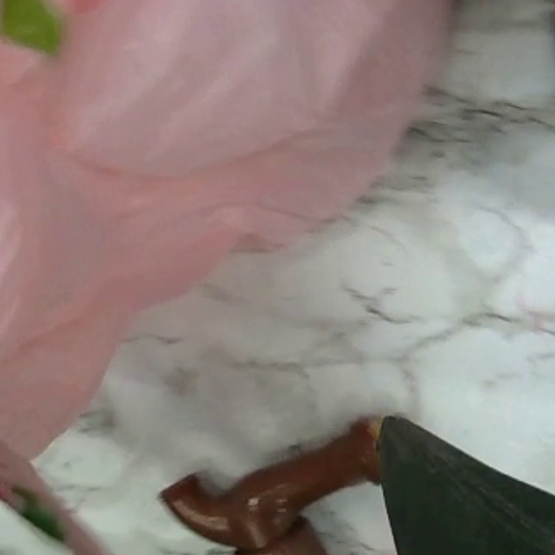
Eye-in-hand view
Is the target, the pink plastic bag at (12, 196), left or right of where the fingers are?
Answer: left
